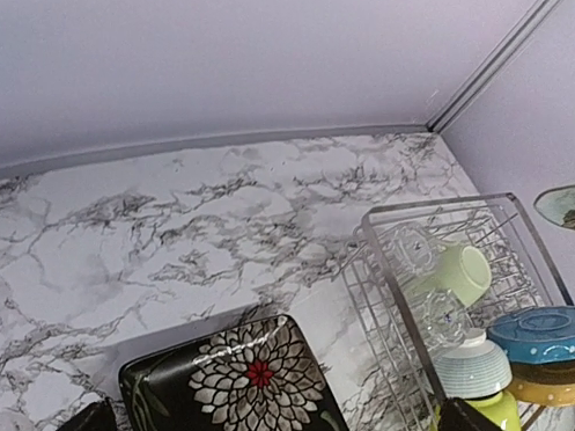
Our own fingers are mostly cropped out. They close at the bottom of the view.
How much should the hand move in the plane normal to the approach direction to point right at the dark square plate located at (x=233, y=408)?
Left: 39 mm; down: 210 mm.
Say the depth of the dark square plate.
About 341 mm.
